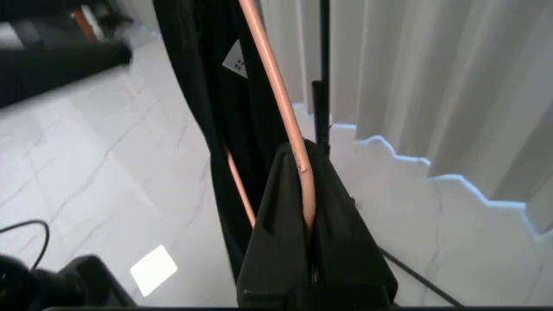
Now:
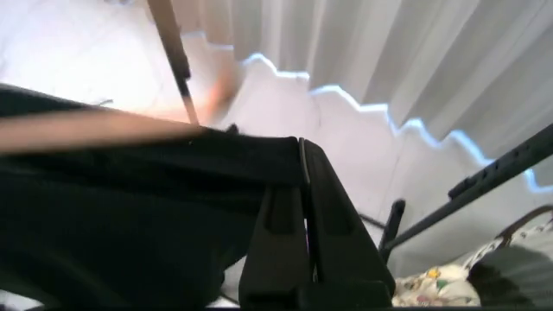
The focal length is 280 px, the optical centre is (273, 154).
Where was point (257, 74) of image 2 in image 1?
[375, 153]
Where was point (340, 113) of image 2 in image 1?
[463, 203]
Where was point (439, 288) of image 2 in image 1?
out of view
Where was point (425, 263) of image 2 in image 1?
out of view
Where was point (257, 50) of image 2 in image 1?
[378, 133]
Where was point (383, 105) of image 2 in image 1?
[519, 204]
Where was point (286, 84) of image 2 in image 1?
[405, 165]
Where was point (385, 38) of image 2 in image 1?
[525, 137]
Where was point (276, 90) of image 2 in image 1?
[394, 171]
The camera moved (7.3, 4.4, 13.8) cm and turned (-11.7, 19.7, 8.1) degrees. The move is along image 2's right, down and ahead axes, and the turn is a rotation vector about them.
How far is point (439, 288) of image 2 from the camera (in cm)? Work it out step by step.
Match in image 1: out of view, so can't triangulate
Depth ≈ 48.7 cm
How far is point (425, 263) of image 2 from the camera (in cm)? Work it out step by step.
Match in image 1: out of view, so can't triangulate
Depth ≈ 93.3 cm
